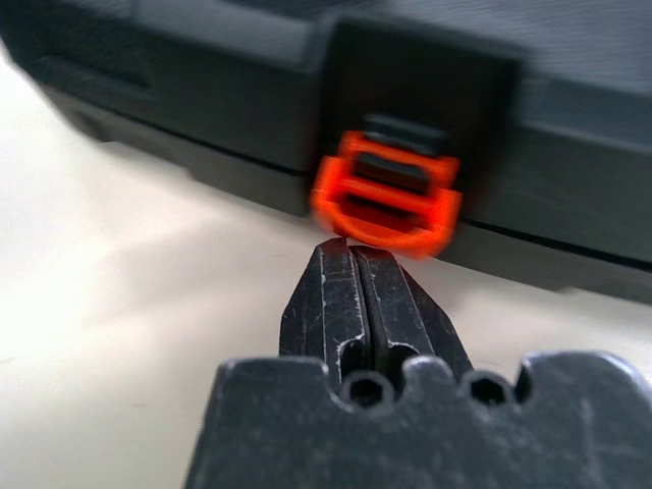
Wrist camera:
**Does the spot at column 347, row 23 lie farther from the camera than the spot at column 603, row 306? Return a boolean.**
False

**How far off is the small orange latch @ column 388, row 197 from whoever took this picture (inches)?**
~3.2 inches.

**Guess how far the spot at column 72, row 139 is from the lens. (in inches)**
~5.7 inches.

**Depth of the spot at column 86, row 133 from the viewer (inches)?**
~5.5 inches.

**Work out how far the small orange latch @ column 388, row 197 is from the spot at column 347, row 23. (in inches)**
~1.3 inches.

**At what distance from the camera does the spot at column 224, row 162 appear (inches)?**
~4.2 inches.

**dist the spot at column 99, row 188 to the spot at column 72, row 139 (inches)?**
~1.0 inches.

**How far away from the viewer does the spot at column 99, row 188 sit (inches)?**
~5.3 inches.

